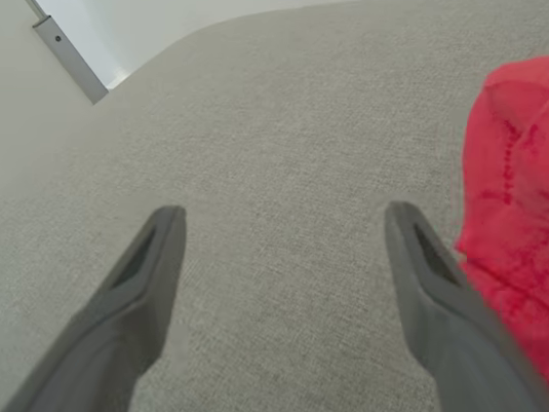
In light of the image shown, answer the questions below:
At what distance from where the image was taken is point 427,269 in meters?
0.090

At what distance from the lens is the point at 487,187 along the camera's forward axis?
0.414 ft

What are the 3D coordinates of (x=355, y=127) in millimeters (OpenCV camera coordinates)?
(44, -42, 267)

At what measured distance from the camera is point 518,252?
4.51 inches

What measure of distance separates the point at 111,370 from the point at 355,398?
11.0cm

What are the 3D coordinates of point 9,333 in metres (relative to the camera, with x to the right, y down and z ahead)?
(-0.159, 0.077, 0.310)

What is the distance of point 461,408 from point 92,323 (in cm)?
5.8

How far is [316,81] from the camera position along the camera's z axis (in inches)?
13.06

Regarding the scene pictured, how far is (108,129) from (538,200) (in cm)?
41.9

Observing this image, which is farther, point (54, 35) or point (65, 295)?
point (54, 35)

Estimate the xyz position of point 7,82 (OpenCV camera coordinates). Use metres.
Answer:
(-0.547, -0.254, 1.058)

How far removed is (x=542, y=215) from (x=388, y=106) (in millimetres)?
167

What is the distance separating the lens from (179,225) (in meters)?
0.110

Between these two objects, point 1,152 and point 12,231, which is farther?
point 1,152

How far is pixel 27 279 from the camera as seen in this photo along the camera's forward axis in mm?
342

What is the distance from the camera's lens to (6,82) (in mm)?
1058

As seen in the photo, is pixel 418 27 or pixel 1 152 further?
pixel 1 152

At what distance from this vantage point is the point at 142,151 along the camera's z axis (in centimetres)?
38.8

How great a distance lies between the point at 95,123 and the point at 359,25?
0.275 metres

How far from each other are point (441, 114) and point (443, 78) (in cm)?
3.3

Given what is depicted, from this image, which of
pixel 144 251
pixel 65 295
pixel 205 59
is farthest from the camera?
pixel 205 59

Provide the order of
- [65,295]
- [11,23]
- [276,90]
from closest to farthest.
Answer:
1. [65,295]
2. [276,90]
3. [11,23]

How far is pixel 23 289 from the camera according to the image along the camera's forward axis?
1.101 ft
